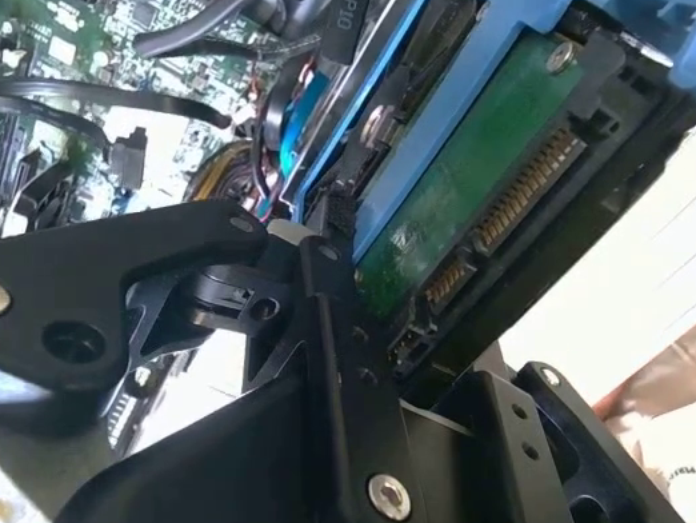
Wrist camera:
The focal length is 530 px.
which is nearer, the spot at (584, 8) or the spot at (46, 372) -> the spot at (46, 372)
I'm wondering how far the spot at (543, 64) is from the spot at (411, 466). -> 74 mm
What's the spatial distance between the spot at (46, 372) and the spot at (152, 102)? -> 172 mm
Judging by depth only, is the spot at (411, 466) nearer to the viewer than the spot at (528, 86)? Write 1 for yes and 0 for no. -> 1
